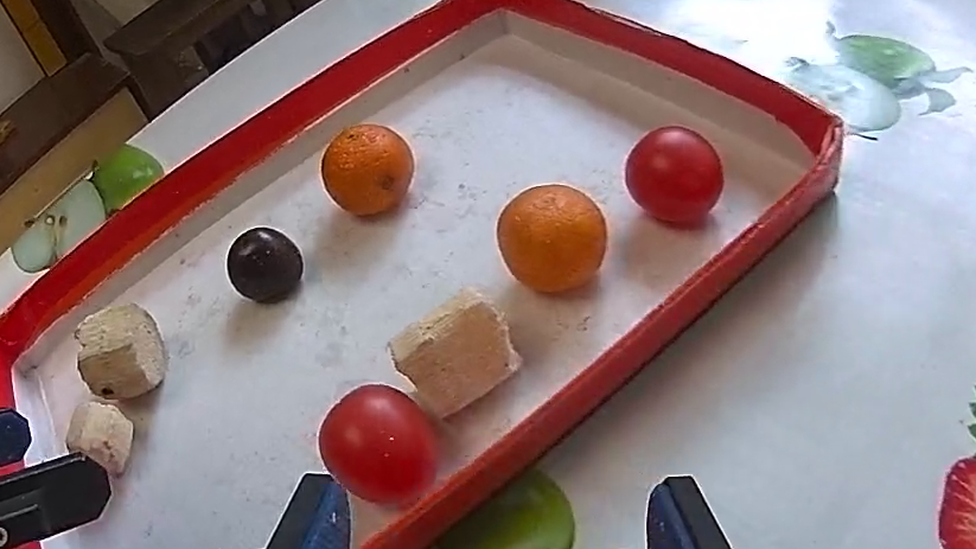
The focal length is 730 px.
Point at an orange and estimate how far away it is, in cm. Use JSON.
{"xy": [549, 234], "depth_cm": 21.9}
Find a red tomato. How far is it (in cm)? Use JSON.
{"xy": [675, 176], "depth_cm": 22.7}
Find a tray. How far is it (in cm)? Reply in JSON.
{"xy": [510, 89], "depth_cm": 32.0}
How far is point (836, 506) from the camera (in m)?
0.171
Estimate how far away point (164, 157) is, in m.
0.348
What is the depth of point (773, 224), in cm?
20.5
